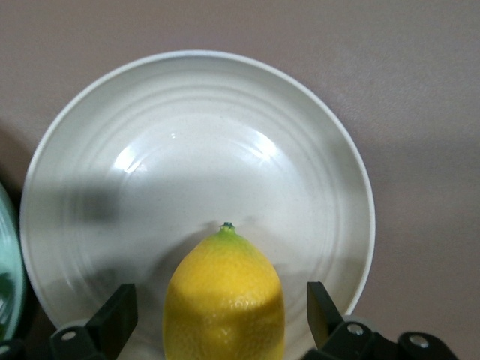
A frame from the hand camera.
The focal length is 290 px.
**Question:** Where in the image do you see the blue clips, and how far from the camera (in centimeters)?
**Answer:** I don't see the blue clips anywhere in the frame.

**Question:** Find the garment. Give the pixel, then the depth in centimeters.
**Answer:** No garment in view, so I can't say.

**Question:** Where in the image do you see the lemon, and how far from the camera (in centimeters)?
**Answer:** (224, 296), 12.4 cm

